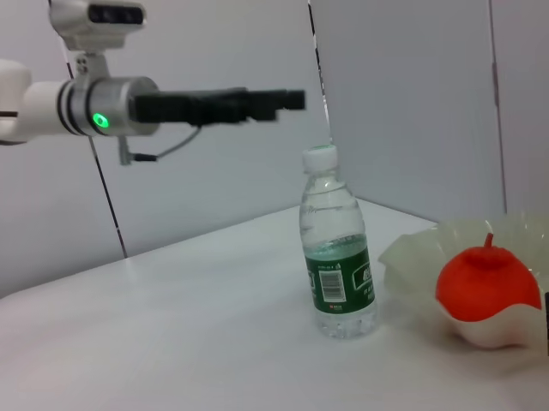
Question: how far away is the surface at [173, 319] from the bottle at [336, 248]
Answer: 245 millimeters

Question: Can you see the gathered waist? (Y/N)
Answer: N

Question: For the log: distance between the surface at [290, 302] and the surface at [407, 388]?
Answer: 203 millimeters

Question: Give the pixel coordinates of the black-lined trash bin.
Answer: no black-lined trash bin in view

